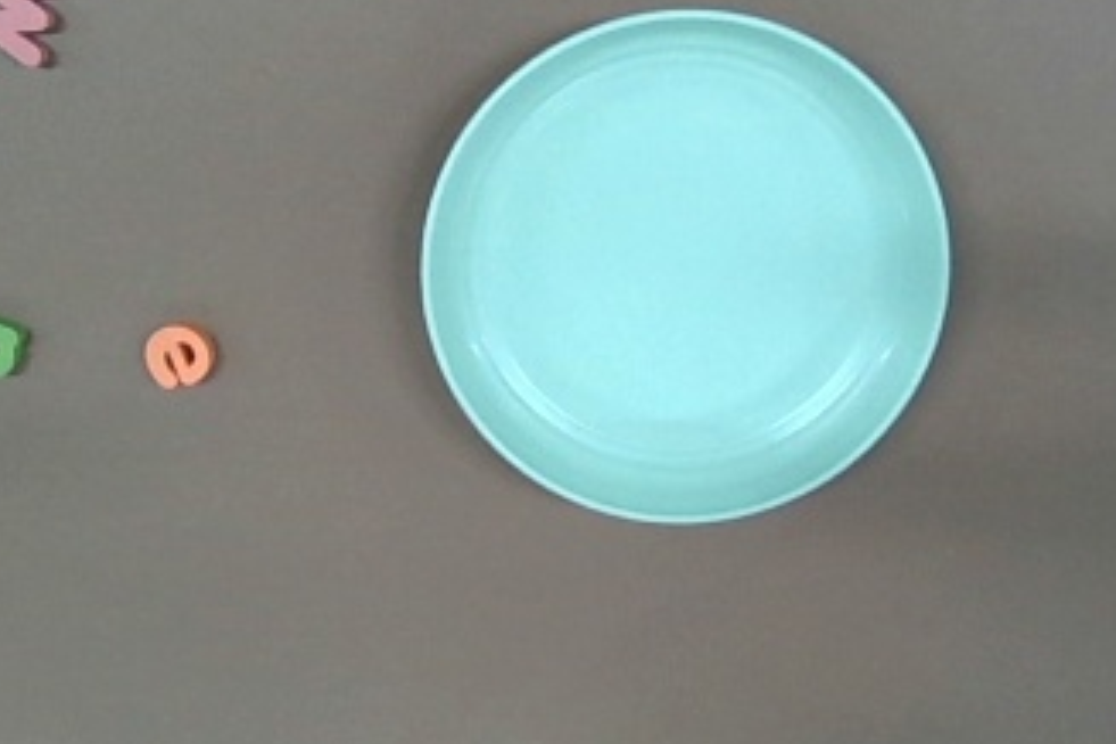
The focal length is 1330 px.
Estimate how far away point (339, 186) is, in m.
0.51
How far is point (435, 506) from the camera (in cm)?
55.2
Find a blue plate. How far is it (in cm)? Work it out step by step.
Position in the image: (687, 237)
Edge pixels: (421, 266), (947, 266)
Apparent size = 947 − 421 = 526 px
Actual size ≈ 19.8 cm
Distance from the camera = focal length × actual size ÷ apparent size = 1330 × 19.8 ÷ 526 = 50.1 cm
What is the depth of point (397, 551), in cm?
55.8
